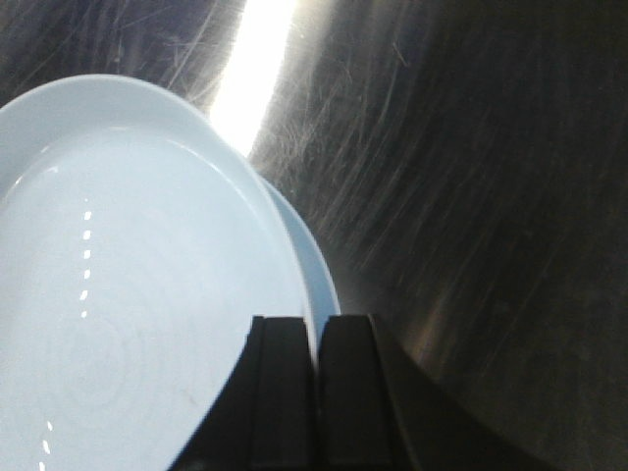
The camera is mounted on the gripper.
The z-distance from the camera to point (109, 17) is 26.8 cm.
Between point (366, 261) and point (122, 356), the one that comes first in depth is point (122, 356).
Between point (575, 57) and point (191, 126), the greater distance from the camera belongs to point (575, 57).
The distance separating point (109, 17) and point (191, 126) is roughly 16.1 cm.
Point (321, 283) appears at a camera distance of 19.5 cm.
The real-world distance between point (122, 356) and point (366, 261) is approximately 9.6 cm.
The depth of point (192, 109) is 15.2 cm.
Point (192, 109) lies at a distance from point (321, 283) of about 8.4 cm.
